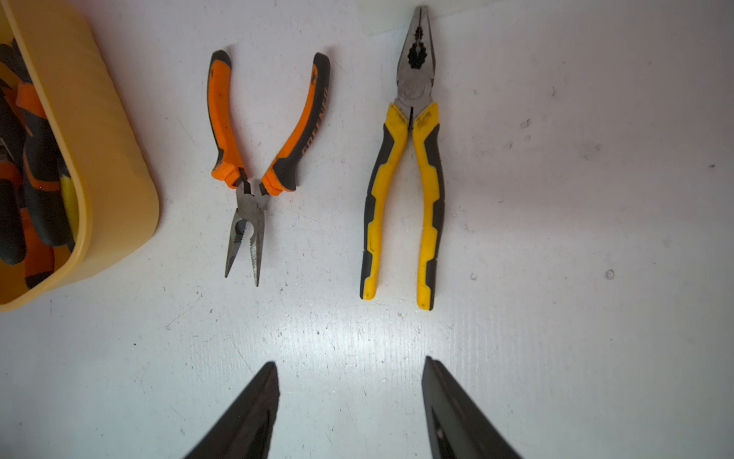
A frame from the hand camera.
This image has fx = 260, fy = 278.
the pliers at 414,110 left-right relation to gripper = right
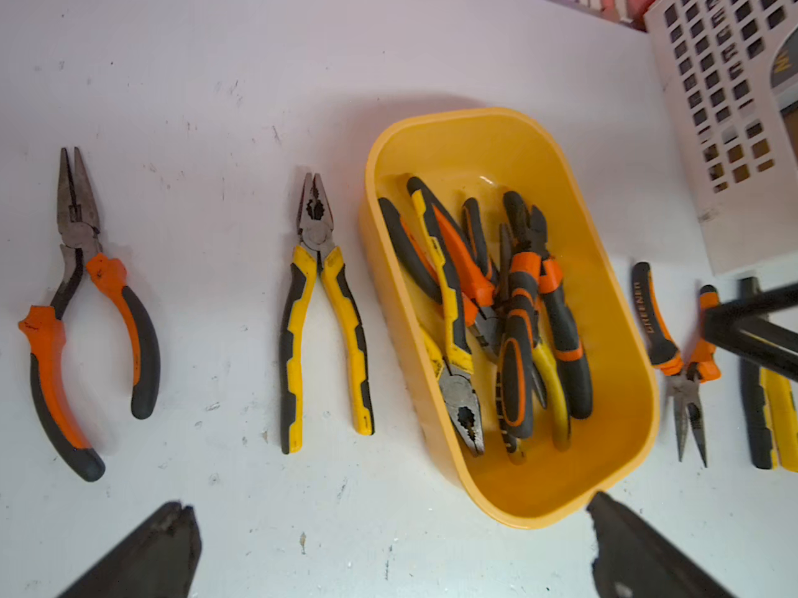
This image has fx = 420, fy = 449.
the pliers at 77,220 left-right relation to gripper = left
